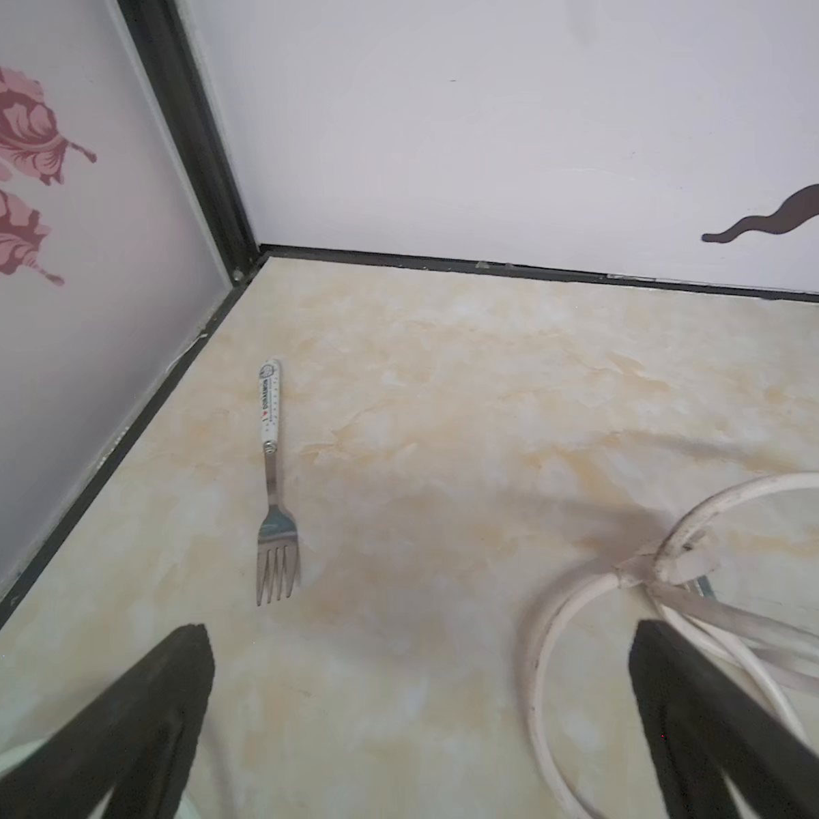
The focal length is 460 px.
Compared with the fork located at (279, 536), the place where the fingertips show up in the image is lower.
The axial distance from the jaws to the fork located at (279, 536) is 0.147 m.
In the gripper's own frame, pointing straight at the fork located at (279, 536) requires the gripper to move down.
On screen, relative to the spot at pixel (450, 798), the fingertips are higher.
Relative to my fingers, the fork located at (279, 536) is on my left.
